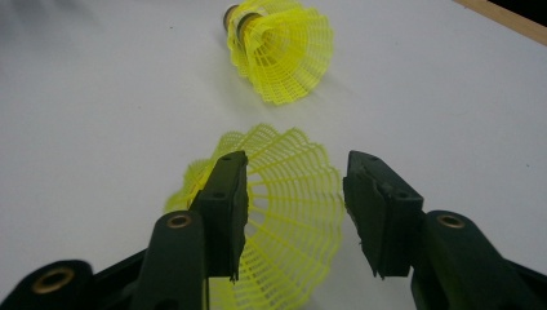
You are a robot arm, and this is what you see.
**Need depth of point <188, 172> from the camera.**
Approximately 16.3 cm

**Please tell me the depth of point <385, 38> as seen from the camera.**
Approximately 26.8 cm

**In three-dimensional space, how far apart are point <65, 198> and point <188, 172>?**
Approximately 6.8 cm

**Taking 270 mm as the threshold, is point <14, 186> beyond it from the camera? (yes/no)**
No

